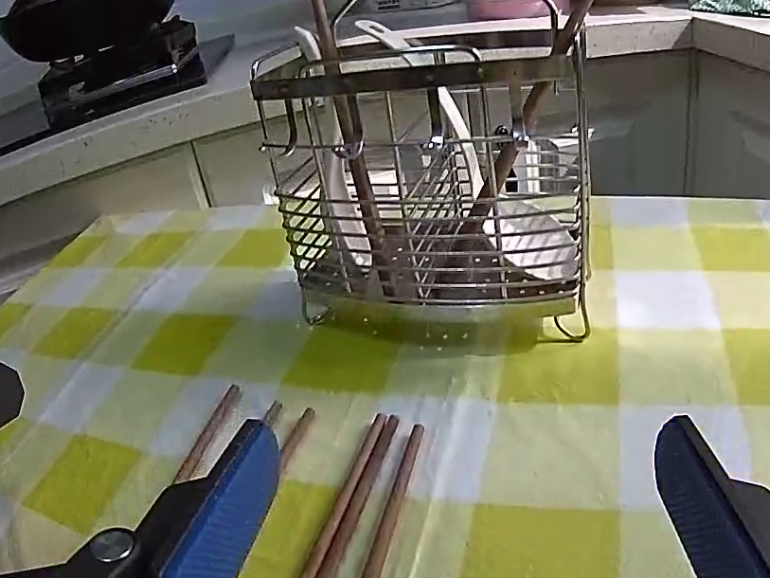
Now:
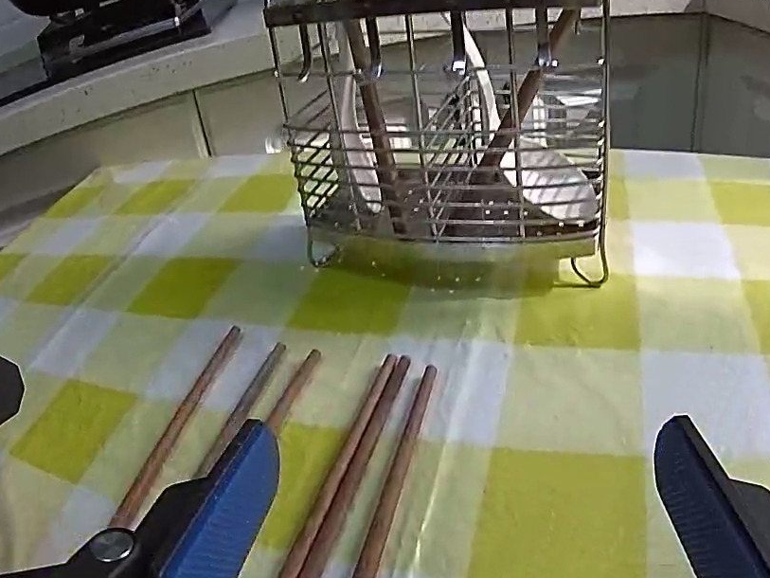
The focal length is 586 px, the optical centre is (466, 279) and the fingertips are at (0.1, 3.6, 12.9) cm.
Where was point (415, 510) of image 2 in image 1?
[402, 564]
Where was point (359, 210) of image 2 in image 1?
[349, 274]
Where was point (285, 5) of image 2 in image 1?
[271, 78]
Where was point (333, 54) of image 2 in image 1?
[318, 127]
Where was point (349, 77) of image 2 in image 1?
[333, 152]
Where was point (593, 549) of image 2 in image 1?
out of view
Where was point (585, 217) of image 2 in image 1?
[566, 277]
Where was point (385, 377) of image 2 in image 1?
[374, 436]
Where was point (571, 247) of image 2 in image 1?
[553, 307]
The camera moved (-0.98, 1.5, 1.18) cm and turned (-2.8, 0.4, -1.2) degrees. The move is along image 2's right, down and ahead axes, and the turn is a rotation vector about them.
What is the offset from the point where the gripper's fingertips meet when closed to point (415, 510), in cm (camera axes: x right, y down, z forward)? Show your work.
Match in image 1: (402, 564)
Lens distortion: too large to triangulate
Depth: about 19.1 cm
Right of the camera: about -1.8 cm
Down from the camera: about 8.0 cm
Offset = (right, down, depth) - fingertips = (-1.8, 8.0, 19.1) - (0.1, 3.6, 12.9) = (-1.9, 4.4, 6.2) cm
Would the fingertips close on that exact spot? no
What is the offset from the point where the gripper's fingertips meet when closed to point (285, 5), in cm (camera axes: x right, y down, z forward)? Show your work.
Match in image 1: (271, 78)
Lens distortion: too large to triangulate
Depth: about 22.6 cm
Right of the camera: about -7.9 cm
Down from the camera: about -11.9 cm
Offset = (right, down, depth) - fingertips = (-7.9, -11.9, 22.6) - (0.1, 3.6, 12.9) = (-8.0, -15.5, 9.7) cm
Would the fingertips close on that exact spot? no
